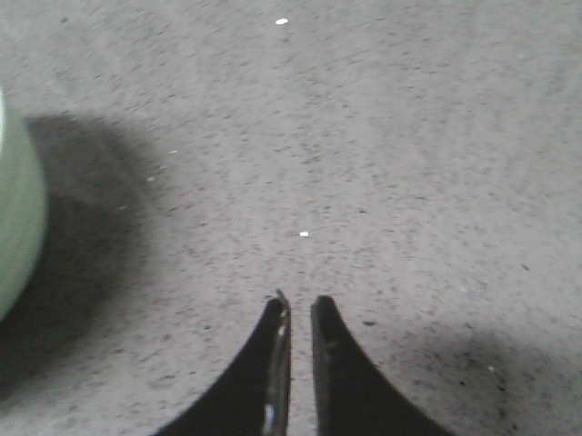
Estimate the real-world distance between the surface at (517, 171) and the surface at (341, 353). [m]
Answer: 0.225m
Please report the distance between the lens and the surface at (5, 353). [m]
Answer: 0.238m
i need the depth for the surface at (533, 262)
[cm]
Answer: 23.6cm
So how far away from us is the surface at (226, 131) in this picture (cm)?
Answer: 30.3cm
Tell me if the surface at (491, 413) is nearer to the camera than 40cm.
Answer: yep
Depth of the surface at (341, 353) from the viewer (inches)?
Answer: 3.3in
